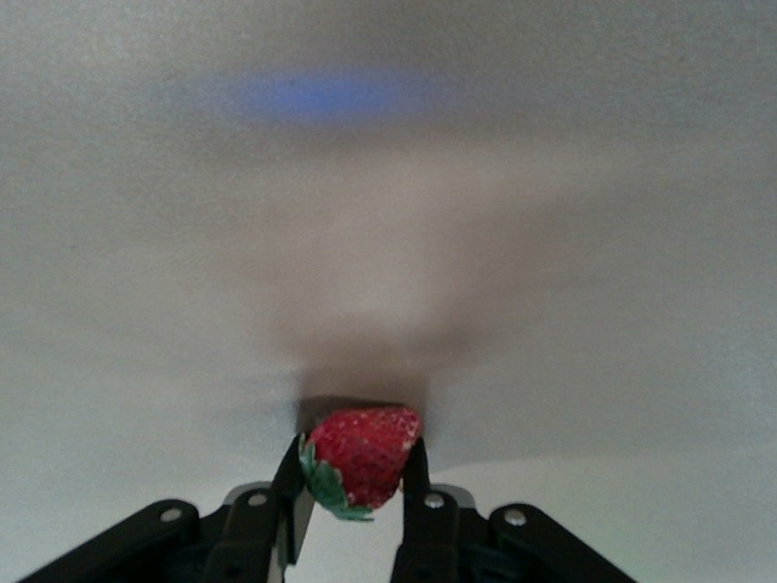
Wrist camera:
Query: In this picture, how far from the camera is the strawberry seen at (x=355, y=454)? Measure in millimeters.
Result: 131 millimeters
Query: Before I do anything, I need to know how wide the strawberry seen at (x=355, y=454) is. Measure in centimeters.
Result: 3.0 centimeters
